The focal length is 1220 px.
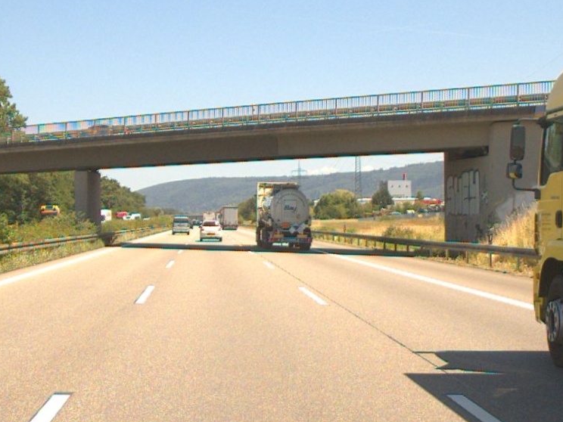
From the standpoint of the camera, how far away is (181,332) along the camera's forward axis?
16.9 metres

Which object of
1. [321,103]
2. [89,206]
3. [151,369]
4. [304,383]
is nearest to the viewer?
[304,383]

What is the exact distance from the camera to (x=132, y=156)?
72.5 meters

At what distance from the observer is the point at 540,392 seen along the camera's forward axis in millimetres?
11325

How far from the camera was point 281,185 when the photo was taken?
65.8 meters

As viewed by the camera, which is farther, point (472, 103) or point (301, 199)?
point (301, 199)

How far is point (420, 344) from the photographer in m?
15.5

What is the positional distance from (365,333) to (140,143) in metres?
54.2

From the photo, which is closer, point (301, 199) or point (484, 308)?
point (484, 308)

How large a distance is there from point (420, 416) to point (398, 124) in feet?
164

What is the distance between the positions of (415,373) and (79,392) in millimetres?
3611

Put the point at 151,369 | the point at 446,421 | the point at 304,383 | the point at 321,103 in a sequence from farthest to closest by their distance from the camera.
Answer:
the point at 321,103 > the point at 151,369 > the point at 304,383 > the point at 446,421

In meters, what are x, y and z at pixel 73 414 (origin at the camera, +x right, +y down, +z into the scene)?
(-1.65, 1.54, 9.64)

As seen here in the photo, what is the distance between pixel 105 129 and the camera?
2877 inches

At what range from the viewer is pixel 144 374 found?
478 inches

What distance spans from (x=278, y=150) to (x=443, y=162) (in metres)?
9.53

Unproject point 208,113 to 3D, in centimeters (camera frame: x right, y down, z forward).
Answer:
(-401, -510, 6701)

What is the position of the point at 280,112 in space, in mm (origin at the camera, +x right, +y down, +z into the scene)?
(-51, -4903, 63529)

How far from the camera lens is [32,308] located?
68.0 ft

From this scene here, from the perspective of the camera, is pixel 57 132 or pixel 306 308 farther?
pixel 57 132

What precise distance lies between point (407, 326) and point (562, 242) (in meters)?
5.14

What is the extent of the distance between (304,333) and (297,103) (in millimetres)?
46836

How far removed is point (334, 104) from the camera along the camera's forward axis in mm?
61763
